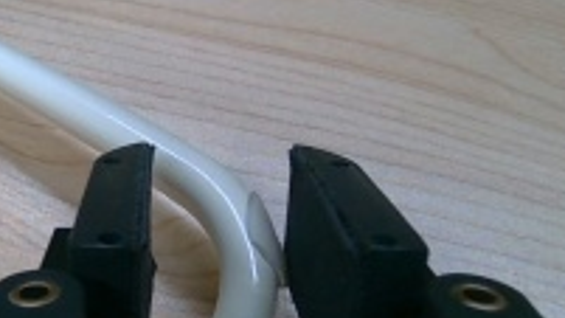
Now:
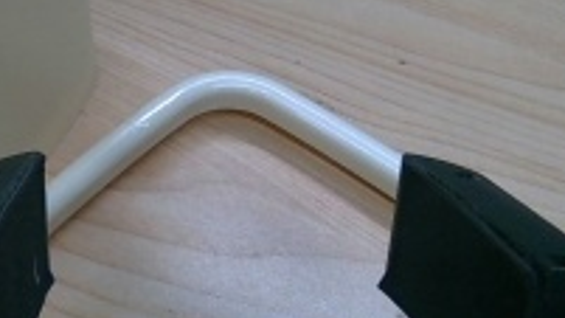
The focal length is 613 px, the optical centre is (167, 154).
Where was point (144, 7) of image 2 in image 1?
out of view
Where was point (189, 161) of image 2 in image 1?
out of view
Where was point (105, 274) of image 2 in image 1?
out of view
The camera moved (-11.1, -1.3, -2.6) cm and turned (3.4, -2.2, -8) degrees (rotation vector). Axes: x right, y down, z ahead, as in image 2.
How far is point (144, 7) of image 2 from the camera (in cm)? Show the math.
Match in image 1: out of view, so can't triangulate
Estimated depth ~ 22.8 cm
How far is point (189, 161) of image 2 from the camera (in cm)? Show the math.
Match in image 1: out of view, so can't triangulate
Estimated depth ~ 18.9 cm
